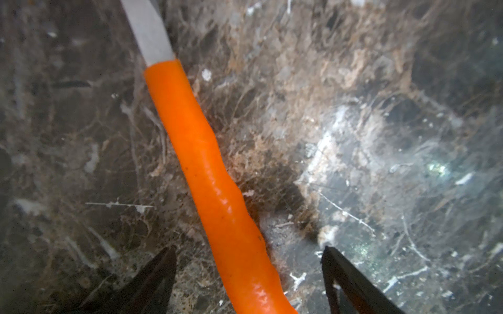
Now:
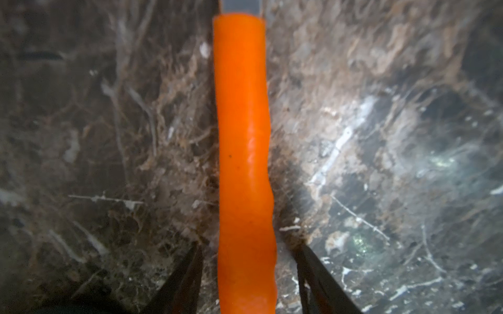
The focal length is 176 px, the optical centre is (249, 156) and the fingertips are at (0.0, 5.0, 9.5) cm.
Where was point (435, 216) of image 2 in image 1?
[411, 207]
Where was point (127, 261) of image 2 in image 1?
[136, 264]
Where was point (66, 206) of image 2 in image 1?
[83, 212]
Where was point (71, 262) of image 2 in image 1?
[83, 268]
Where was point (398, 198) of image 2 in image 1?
[376, 192]
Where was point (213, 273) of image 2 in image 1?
[216, 272]
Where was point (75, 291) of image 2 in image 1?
[85, 299]
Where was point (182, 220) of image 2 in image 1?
[188, 221]
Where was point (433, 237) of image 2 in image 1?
[413, 227]
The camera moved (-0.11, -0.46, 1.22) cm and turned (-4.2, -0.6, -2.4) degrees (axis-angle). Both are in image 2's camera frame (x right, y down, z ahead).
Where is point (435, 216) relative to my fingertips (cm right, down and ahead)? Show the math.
Same point in image 1: (411, 207)
Lens distortion: small
With the camera's turn undone = (411, 207) rotated by (4.2, 0.6, 2.4) degrees = (409, 200)
Disparity in x = 409 - 435 = -26 px
Pixels from centre = 409 - 249 = 160 px
Depth = (focal length · move right - pixels from centre · move ahead) / disparity = (176 · (-0.11) - 160 · 1.22) / (-26) = (-19.36 - 195.2) / (-26) = -214.56 / (-26) = 8.3 cm
Right of the camera ≈ 8.8 cm
Down from the camera ≈ 2.6 cm
Offset = (right, down, depth) - fingertips = (8.8, 2.6, 8.3) - (0.0, 5.0, 9.5) = (8.8, -2.4, -1.2) cm
Between the fingers? no
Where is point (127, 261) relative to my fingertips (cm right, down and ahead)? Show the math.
Same point in image 1: (136, 264)
Lens distortion: small
With the camera's turn undone = (136, 264) rotated by (4.2, 0.6, 2.4) degrees = (139, 242)
Disparity in y = 242 - 261 = -19 px
Pixels from centre = 242 - 156 = 86 px
Depth = (focal length · move down - pixels from centre · move ahead) / disparity = (176 · (-0.46) - 86 · 1.22) / (-19) = (-80.96 - 104.92) / (-19) = -185.88 / (-19) = 9.8 cm
Right of the camera ≈ -6.8 cm
Down from the camera ≈ 5.5 cm
Offset = (right, down, depth) - fingertips = (-6.8, 5.5, 9.8) - (0.0, 5.0, 9.5) = (-6.8, 0.5, 0.3) cm
Between the fingers? no
